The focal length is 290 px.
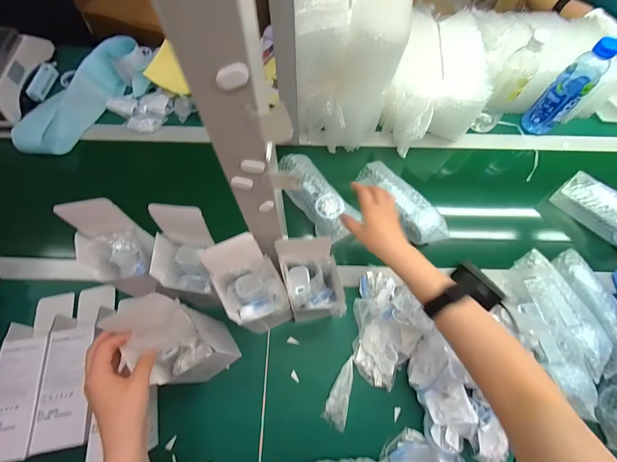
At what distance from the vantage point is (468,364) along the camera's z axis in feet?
1.11

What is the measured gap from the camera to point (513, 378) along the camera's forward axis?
0.30 m

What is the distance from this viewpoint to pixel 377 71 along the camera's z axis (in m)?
0.55

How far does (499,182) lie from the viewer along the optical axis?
851 mm

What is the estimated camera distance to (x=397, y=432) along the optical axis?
0.47 metres

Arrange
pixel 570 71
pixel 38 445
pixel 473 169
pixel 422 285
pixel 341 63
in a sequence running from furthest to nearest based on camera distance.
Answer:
pixel 473 169, pixel 570 71, pixel 341 63, pixel 38 445, pixel 422 285

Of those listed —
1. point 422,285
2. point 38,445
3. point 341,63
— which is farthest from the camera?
point 341,63

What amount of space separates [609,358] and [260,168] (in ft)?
2.06

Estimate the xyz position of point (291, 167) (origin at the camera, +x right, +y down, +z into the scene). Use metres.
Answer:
(-0.035, -0.132, 0.603)

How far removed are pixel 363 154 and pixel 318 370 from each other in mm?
561

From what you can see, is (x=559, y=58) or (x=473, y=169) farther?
(x=473, y=169)

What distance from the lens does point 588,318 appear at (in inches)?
19.09

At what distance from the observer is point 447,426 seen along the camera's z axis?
450 mm

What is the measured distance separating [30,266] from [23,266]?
0.02 m

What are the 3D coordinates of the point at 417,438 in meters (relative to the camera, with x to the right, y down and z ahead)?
(0.172, 0.326, 0.458)

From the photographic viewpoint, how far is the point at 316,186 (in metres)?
0.58

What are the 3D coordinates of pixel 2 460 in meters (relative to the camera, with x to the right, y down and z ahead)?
(-0.417, 0.314, 0.398)

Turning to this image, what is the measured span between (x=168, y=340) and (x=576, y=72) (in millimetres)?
934

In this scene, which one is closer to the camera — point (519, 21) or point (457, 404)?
point (457, 404)

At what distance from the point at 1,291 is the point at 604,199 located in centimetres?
120.9

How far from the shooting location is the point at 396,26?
507mm

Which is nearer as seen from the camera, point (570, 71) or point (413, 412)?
point (413, 412)

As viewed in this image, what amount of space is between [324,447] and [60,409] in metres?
0.40
